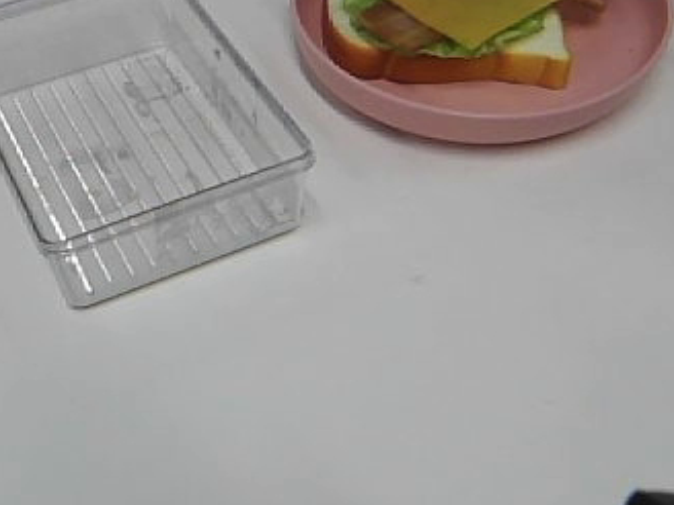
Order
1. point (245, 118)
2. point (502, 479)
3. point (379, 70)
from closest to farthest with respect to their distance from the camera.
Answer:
point (502, 479) < point (245, 118) < point (379, 70)

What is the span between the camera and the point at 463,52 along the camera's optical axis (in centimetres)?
55.8

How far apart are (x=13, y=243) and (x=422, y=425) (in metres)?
0.22

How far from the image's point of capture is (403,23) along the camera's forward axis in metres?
0.57

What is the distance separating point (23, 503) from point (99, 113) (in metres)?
0.24

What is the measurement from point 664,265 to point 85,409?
27.5 centimetres

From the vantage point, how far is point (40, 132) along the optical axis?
54.9 cm

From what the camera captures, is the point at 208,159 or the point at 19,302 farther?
the point at 208,159

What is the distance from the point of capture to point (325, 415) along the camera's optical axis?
427 millimetres

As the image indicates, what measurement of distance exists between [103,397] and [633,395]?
0.23 metres

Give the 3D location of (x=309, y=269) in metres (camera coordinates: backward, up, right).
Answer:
(-0.484, -0.008, -0.013)

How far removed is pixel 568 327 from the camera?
1.522 feet

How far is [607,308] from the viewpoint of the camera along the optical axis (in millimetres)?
472

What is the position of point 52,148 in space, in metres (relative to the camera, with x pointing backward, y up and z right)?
(-0.540, 0.056, -0.153)

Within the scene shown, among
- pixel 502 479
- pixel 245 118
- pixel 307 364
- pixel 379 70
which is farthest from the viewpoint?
pixel 379 70

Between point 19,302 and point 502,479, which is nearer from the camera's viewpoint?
point 502,479

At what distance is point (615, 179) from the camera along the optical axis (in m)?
0.53

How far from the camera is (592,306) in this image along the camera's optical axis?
472 millimetres

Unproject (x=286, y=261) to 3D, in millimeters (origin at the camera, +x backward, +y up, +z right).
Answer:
(-488, -4, -24)

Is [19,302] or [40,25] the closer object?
[19,302]

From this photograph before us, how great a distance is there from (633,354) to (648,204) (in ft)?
0.32

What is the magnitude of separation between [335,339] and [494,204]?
0.12 m

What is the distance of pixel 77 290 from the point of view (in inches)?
18.13
